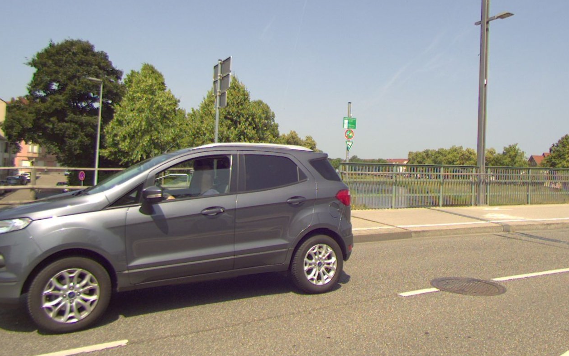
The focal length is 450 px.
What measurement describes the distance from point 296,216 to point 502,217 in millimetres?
8373

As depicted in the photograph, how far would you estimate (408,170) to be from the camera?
13448mm

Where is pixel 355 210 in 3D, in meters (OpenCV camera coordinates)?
(0.85, 0.37, 5.32)

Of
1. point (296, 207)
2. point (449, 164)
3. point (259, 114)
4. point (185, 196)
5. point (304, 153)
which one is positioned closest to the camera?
point (185, 196)

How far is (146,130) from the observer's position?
20.2m

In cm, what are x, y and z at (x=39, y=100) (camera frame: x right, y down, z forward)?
(-1994, -610, 3655)

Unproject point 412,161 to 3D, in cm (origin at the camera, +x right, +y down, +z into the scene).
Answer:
(392, -47, 1351)

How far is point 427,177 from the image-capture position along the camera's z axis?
13867 mm

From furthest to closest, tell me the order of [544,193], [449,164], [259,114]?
[259,114]
[544,193]
[449,164]

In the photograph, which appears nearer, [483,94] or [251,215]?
[251,215]

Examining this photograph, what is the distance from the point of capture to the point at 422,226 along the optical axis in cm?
952

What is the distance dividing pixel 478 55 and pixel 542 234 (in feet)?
23.9

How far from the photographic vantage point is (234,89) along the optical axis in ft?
107

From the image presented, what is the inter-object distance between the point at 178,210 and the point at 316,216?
1568 mm

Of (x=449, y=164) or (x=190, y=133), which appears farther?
(x=190, y=133)

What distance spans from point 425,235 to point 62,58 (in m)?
37.3

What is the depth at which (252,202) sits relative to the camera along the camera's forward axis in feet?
15.4

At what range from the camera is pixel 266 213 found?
188 inches

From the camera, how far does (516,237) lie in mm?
9187

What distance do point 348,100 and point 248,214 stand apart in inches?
346

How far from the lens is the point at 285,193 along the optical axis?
4996 mm

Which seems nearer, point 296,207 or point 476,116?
point 296,207

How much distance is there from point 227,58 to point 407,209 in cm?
622
